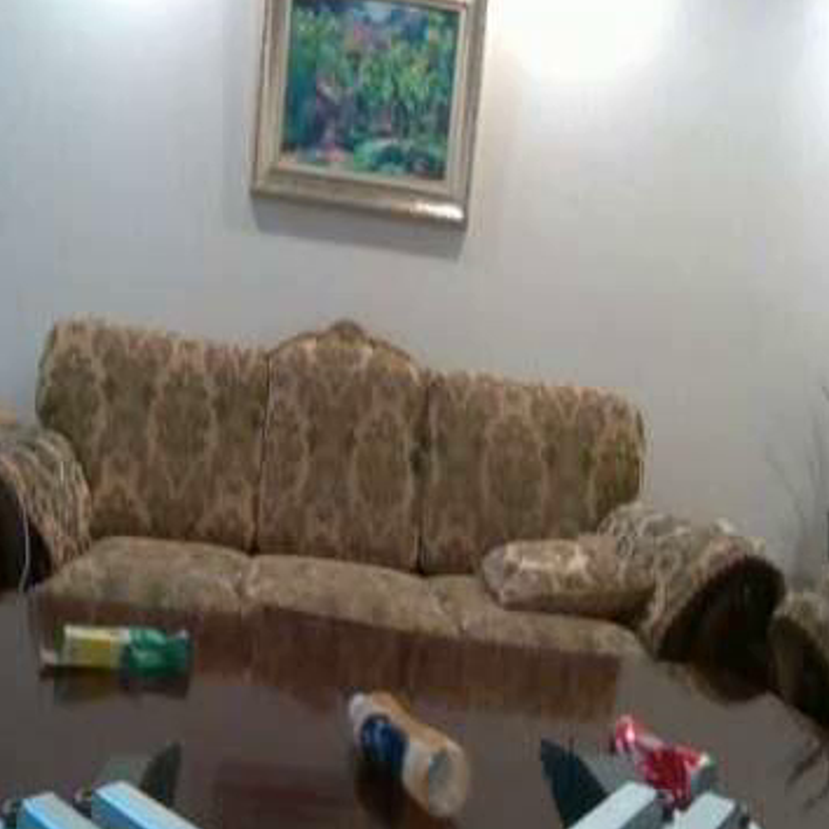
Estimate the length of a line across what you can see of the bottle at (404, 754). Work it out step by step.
Actual size ≈ 7.3 cm
Edges: (389, 773), (428, 727)
Size in pixels = sqrt((428 - 389)^2 + (773 - 727)^2) = 60 px
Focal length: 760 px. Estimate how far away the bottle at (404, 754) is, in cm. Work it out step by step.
Distance = focal length * actual size / size in pixels = 760 * 7.3 / 60 = 92.5 cm
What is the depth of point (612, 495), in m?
2.564
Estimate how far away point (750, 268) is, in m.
2.887
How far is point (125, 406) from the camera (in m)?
2.505
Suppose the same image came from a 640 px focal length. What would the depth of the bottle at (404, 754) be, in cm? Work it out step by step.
Distance = focal length * actual size / size in pixels = 640 * 7.3 / 60 = 77.9 cm
